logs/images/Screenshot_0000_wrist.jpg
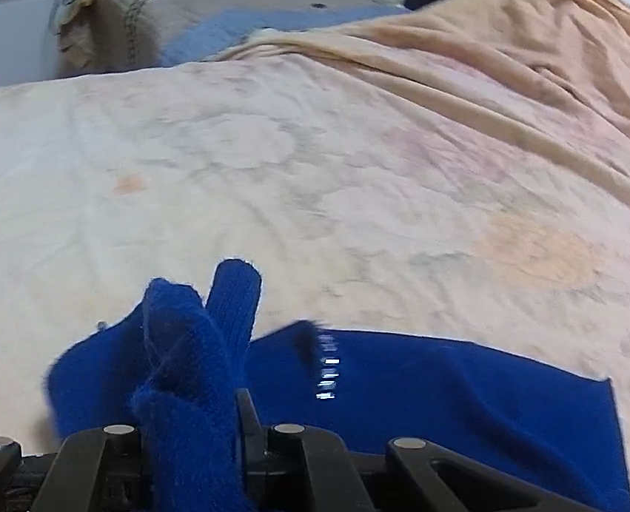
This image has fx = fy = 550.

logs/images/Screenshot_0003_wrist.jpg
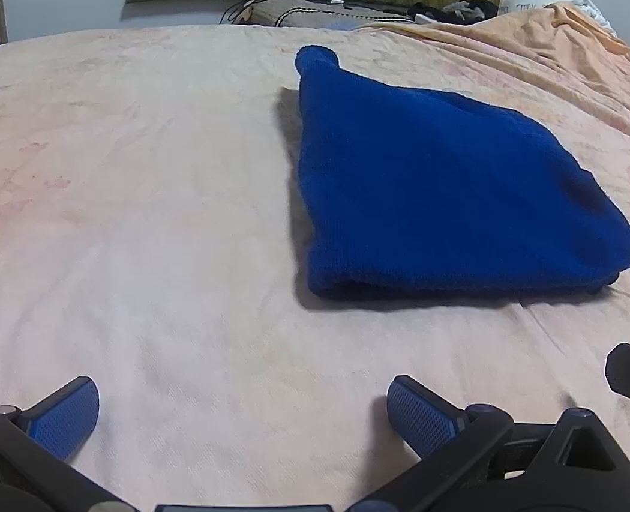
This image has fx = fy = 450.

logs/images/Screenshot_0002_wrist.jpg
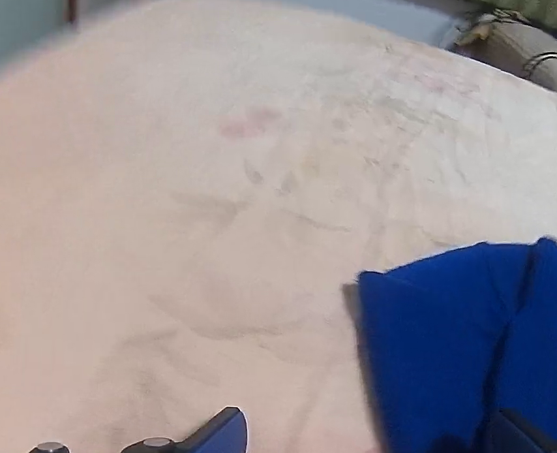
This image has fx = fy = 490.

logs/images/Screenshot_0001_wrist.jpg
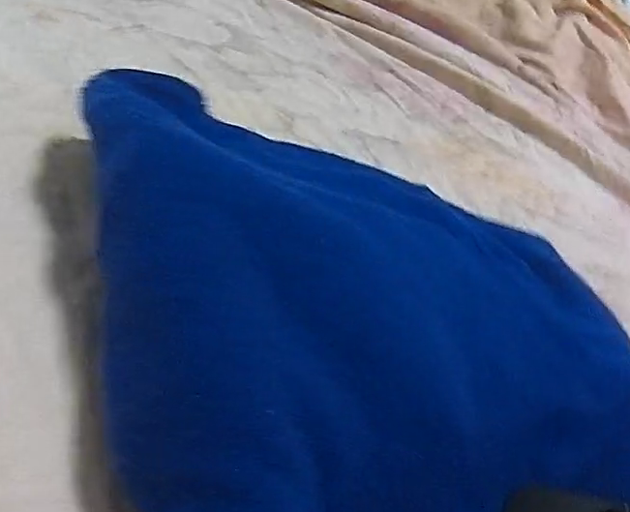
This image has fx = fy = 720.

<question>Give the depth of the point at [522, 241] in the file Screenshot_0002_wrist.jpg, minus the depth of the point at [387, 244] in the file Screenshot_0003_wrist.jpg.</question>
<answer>70 mm</answer>
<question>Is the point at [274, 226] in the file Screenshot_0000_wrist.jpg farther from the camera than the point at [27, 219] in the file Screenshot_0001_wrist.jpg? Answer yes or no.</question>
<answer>Yes</answer>
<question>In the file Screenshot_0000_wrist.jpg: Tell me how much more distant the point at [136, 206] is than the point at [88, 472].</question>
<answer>297 mm</answer>
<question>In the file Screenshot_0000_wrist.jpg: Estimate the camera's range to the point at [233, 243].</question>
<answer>356 mm</answer>
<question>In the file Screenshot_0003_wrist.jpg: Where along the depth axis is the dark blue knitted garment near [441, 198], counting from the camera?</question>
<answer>231 mm</answer>
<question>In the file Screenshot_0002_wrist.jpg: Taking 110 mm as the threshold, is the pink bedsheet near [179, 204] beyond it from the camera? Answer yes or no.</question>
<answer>Yes</answer>
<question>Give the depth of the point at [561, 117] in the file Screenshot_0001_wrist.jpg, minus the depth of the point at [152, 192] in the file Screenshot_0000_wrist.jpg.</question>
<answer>228 mm</answer>
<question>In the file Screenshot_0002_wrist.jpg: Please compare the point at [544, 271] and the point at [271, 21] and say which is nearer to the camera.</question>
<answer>The point at [544, 271]</answer>
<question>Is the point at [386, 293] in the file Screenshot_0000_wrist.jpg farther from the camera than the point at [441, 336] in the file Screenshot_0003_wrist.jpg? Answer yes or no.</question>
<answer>Yes</answer>
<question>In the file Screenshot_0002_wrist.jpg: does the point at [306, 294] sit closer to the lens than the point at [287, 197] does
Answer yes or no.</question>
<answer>Yes</answer>
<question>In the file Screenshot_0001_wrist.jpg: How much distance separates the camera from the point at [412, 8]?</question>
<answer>723 mm</answer>
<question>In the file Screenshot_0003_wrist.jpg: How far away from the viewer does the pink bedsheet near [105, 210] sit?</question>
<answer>232 mm</answer>
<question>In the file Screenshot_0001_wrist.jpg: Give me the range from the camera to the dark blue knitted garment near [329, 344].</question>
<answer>198 mm</answer>
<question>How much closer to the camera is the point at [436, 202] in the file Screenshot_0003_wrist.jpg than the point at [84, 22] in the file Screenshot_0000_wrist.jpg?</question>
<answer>836 mm</answer>
